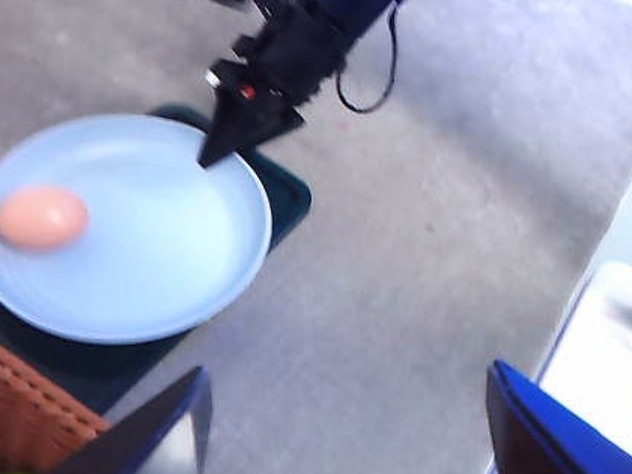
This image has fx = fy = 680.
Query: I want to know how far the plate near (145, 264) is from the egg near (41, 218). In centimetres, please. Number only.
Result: 8.1
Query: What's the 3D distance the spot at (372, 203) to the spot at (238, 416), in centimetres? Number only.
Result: 22.4
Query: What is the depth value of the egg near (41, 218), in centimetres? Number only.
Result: 51.4
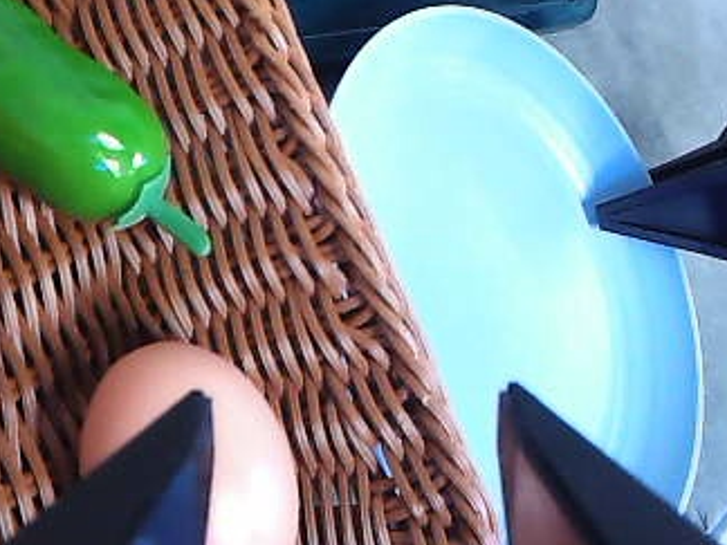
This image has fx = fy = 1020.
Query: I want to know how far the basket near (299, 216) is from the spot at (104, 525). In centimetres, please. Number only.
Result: 15.7
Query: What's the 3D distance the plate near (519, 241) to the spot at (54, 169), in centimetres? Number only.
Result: 21.2
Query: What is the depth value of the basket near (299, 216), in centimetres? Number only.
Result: 24.6
